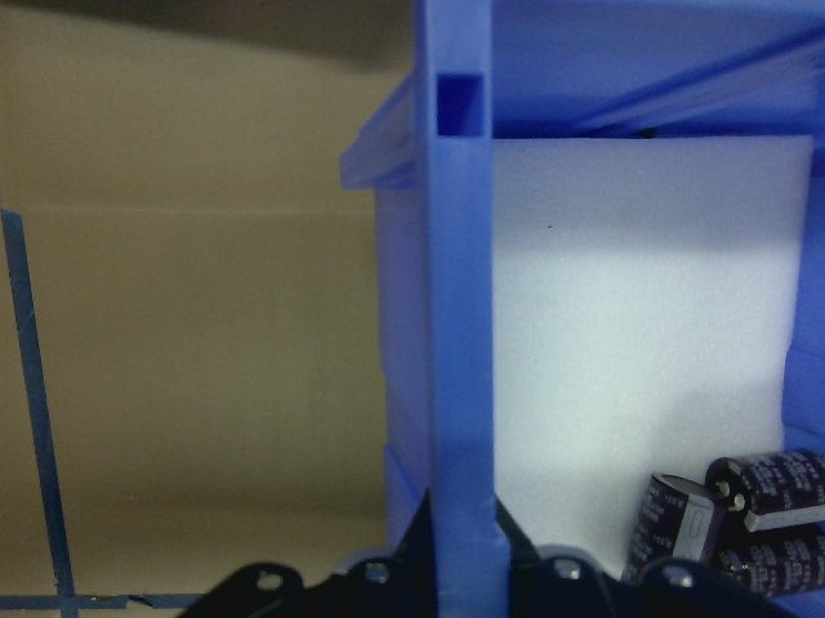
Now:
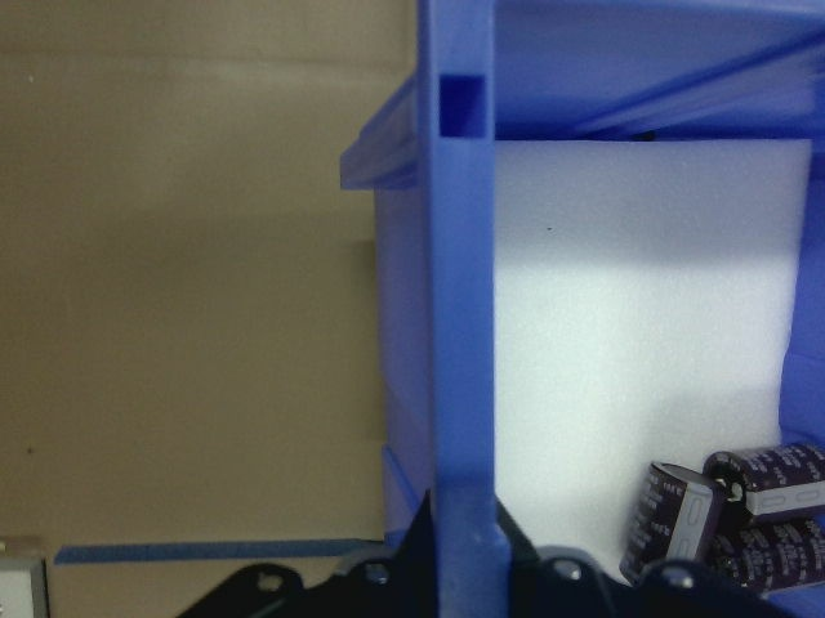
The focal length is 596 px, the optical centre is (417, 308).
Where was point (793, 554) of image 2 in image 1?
moved
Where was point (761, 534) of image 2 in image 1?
moved
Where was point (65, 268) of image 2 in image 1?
out of view
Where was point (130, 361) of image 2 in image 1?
out of view
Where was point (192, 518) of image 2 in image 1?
out of view
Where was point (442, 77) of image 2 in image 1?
moved
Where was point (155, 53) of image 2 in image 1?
out of view
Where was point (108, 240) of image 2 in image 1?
out of view
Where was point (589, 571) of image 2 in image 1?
on the gripper
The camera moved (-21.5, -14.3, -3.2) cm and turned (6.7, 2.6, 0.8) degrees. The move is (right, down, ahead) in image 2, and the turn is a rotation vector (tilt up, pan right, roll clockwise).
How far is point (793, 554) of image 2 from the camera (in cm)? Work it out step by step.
Match in image 1: it moved, so can't triangulate
Estimated depth ≈ 22.5 cm
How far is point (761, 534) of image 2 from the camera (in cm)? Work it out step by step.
Match in image 1: it moved, so can't triangulate
Estimated depth ≈ 22.5 cm
